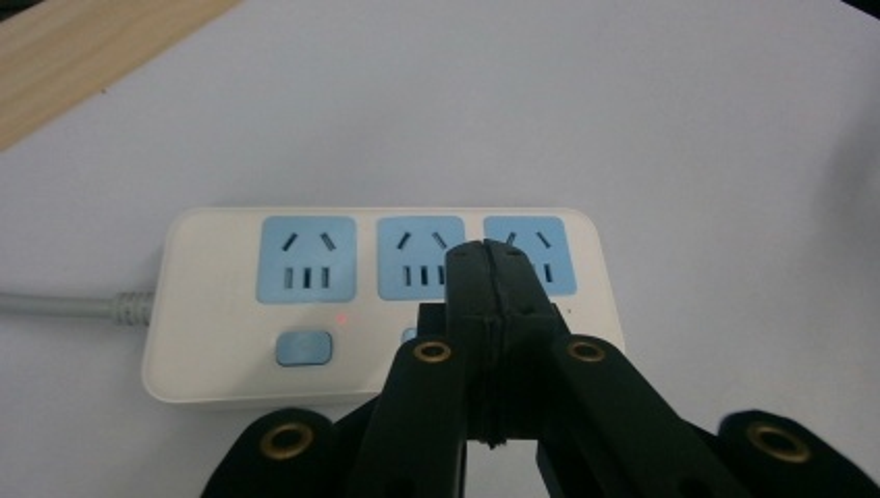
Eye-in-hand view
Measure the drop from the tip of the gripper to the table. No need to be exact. 0.08 metres
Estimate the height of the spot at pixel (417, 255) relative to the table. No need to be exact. 0.03 metres
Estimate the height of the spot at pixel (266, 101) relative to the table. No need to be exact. 0.00 metres
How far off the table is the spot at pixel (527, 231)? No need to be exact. 0.03 metres
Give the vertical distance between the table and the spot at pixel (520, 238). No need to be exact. 0.03 metres
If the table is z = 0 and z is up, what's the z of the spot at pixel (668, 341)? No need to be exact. 0.00 metres
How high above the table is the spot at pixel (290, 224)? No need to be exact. 0.03 metres
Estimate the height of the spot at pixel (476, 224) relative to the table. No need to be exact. 0.03 metres
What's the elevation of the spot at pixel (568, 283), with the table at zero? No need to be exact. 0.03 metres
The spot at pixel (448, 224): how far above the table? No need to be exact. 0.03 metres
